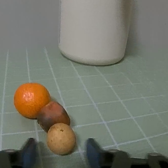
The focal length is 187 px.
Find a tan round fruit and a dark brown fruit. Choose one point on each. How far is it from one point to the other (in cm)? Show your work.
Tan round fruit: at (61, 138), depth: about 15.0 cm
Dark brown fruit: at (54, 116), depth: about 16.5 cm
Gap across the image: about 1.8 cm
Depth gap = 16.5 - 15.0 = 1.5 cm
Distance = sqrt(gap across the image^2 + depth gap^2) = sqrt(1.8^2 + 1.5^2) = 2.3 cm
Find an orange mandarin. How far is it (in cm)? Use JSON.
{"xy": [31, 103], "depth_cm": 18.2}
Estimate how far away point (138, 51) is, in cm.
38.3
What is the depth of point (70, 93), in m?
0.243
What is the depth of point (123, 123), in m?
0.199
